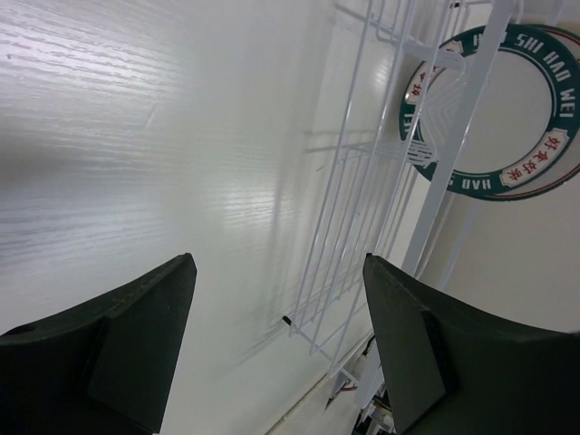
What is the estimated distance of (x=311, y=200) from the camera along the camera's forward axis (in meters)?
0.339

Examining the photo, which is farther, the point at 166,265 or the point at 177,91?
the point at 177,91

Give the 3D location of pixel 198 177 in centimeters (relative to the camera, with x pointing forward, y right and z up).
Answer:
(20.7, -5.5, 2.4)

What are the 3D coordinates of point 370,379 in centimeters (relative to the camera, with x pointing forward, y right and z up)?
(31.3, 6.8, -14.3)

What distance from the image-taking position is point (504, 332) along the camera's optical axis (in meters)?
0.065

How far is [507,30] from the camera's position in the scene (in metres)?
0.387

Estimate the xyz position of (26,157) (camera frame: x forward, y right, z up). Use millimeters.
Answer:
(132, -100, 23)

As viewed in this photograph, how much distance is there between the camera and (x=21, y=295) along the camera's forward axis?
14.8 cm

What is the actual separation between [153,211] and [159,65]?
7.2cm

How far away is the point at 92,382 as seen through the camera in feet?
0.239

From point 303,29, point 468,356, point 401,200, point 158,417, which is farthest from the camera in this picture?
point 401,200

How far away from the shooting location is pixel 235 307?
0.301 meters

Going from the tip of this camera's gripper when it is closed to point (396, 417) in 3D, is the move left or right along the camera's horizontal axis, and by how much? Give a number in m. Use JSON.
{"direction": "right", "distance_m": 0.037}

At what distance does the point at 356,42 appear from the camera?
297 millimetres

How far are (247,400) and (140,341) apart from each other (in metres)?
0.350

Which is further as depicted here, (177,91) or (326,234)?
(326,234)

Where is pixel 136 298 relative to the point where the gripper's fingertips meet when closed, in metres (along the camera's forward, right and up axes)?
(-0.055, -0.035, -0.003)

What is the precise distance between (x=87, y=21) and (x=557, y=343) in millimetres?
169

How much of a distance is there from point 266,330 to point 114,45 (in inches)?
11.65

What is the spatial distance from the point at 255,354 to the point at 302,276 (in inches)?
3.73

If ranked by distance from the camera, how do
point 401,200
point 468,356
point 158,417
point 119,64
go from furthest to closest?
1. point 401,200
2. point 119,64
3. point 158,417
4. point 468,356

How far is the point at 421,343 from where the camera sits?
8.4 cm

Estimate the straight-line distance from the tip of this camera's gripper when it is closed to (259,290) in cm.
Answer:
18.4

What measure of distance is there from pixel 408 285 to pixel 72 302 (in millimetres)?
155

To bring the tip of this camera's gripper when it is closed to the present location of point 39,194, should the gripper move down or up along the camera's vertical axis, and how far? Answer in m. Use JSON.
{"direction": "up", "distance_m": 0.028}

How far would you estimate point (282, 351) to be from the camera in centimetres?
42.6

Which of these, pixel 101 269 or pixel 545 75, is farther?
pixel 545 75
